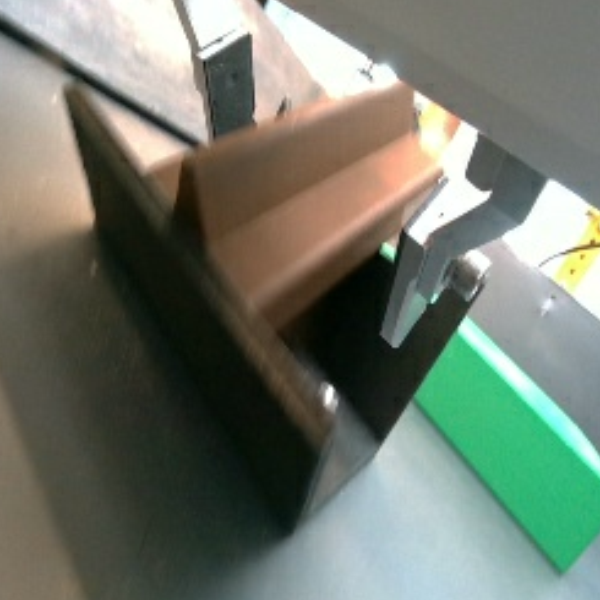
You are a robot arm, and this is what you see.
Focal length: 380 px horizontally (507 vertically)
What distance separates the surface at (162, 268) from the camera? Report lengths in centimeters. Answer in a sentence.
Seen from the camera, the surface at (162, 268) lies at a depth of 10.6 cm.
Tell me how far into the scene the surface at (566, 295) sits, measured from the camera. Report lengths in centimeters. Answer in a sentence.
The estimated depth of the surface at (566, 295) from the camera is 51.7 cm.
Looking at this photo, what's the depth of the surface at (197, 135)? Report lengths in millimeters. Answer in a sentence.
The camera sees the surface at (197, 135) at a depth of 384 mm.
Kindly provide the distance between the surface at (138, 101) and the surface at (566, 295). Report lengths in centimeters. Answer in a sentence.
Measured point to point, the surface at (138, 101) and the surface at (566, 295) are 54.7 cm apart.
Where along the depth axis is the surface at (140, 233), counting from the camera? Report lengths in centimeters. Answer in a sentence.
Measured from the camera, the surface at (140, 233) is 11.0 cm away.
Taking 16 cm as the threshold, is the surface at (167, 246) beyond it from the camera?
No.
